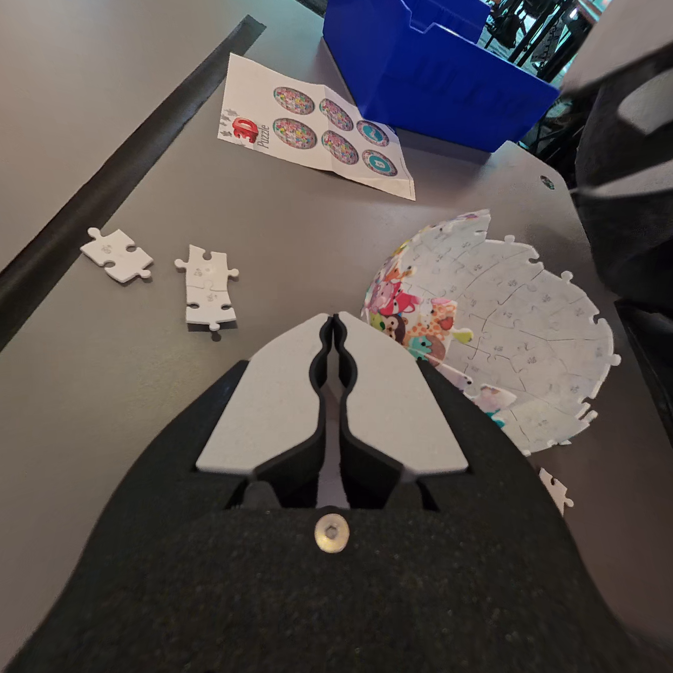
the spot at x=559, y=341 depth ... 6.2 inches
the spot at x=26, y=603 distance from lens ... 4.2 inches
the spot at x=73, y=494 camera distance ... 4.8 inches
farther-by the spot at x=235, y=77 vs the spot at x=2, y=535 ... 7.1 inches
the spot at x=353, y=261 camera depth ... 9.7 inches
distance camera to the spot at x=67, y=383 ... 5.4 inches
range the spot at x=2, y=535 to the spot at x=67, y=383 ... 2.4 inches
